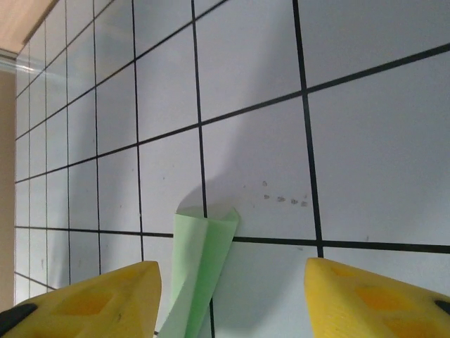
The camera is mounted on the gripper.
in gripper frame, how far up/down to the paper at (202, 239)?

Move the gripper 8.6 centimetres down.

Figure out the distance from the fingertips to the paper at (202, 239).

14.8 centimetres, roughly.

